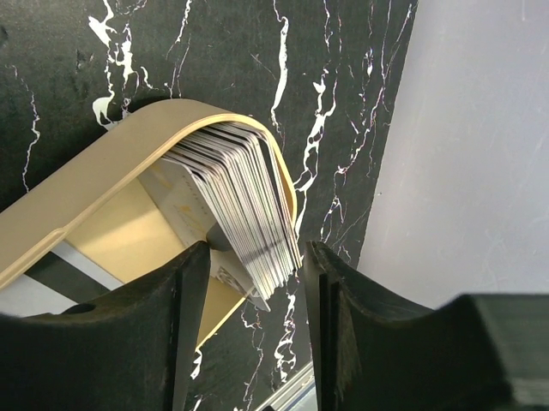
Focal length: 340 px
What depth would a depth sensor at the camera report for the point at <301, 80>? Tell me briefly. From the lens, the point at <301, 80> is about 8 in away.
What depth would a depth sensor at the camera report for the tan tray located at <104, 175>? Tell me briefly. From the lens, the tan tray located at <104, 175> is about 4 in away.
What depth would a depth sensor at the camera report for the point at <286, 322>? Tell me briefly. From the lens, the point at <286, 322> is about 13 in away.
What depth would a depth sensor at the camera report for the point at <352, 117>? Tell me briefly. From the lens, the point at <352, 117> is about 10 in away.
